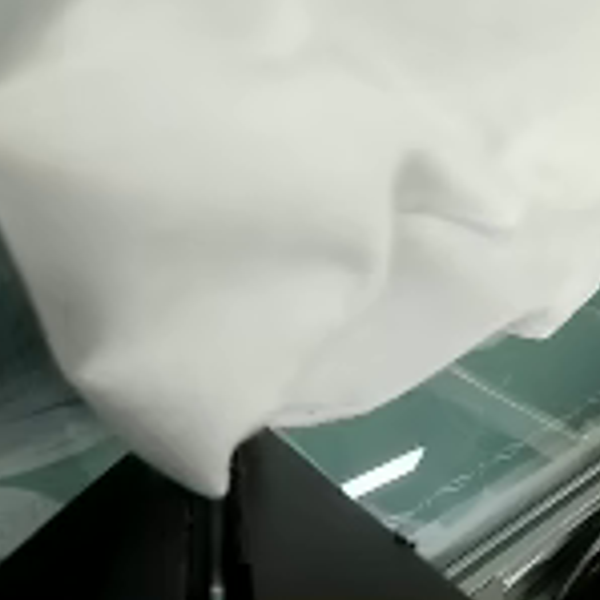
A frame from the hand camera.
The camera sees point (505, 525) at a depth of 397 mm.
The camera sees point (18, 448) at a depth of 143 mm.
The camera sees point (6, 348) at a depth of 127 mm.
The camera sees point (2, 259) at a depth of 117 mm.
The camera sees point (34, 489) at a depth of 152 mm.
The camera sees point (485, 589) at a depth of 421 mm.
